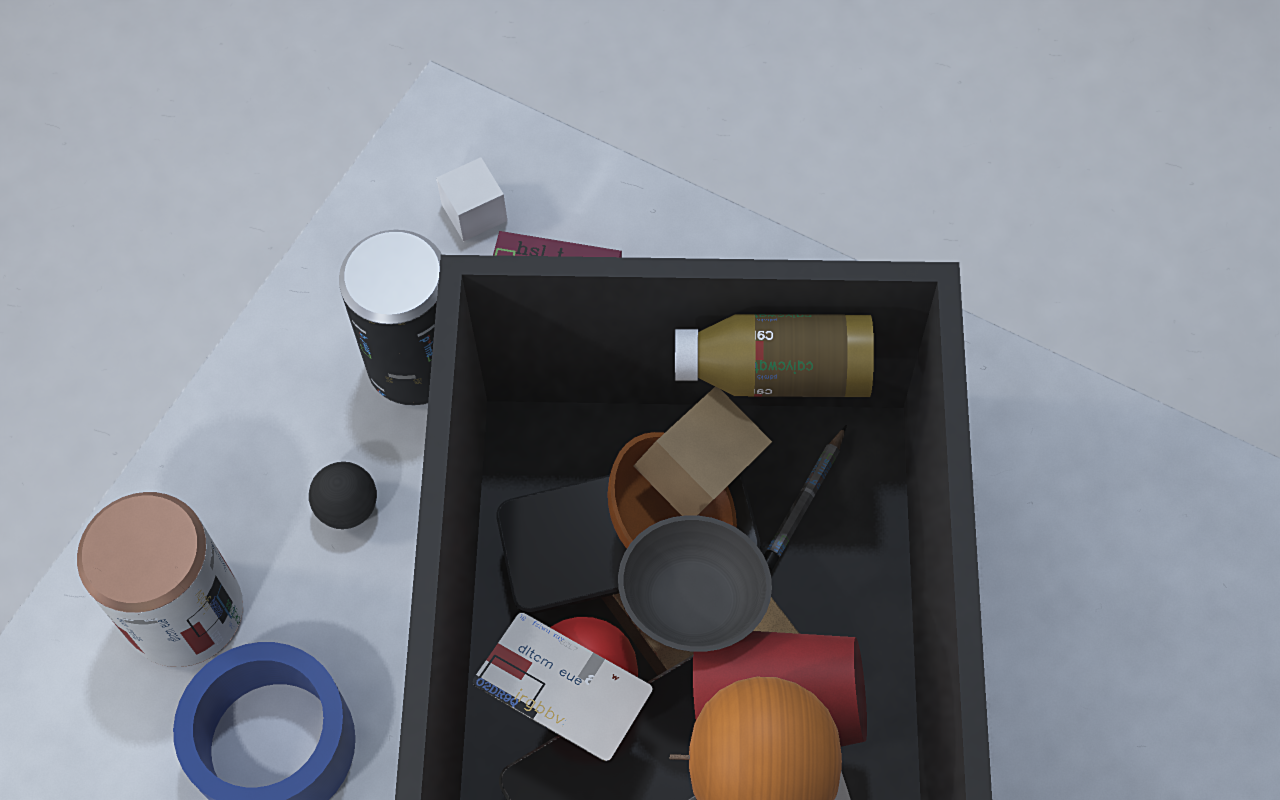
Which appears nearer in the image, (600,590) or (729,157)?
(600,590)

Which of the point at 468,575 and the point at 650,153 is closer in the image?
the point at 468,575

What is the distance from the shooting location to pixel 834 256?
1.242 meters

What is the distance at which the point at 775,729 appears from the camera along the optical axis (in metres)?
0.896

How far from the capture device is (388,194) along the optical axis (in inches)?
49.96

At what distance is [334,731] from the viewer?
105.1cm

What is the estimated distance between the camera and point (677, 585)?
101.3 cm

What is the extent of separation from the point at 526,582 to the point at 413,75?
1334 mm

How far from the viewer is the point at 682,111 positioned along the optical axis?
2270 millimetres

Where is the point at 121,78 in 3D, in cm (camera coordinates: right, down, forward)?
(-66.0, -40.9, 230.3)

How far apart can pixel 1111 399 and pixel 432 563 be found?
48.6 centimetres

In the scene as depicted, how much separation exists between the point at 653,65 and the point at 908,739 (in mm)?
1373

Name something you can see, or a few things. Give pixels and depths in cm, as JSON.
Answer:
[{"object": "block", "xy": [702, 453], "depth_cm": 104.5}, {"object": "pencil", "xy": [803, 500], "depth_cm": 115.0}]

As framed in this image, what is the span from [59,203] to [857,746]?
1.483 metres

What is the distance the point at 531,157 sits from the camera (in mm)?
1281

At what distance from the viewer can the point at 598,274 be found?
3.421 feet

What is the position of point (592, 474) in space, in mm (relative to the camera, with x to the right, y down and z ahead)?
(-31, 48, 1170)

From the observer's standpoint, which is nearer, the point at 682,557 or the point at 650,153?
the point at 682,557
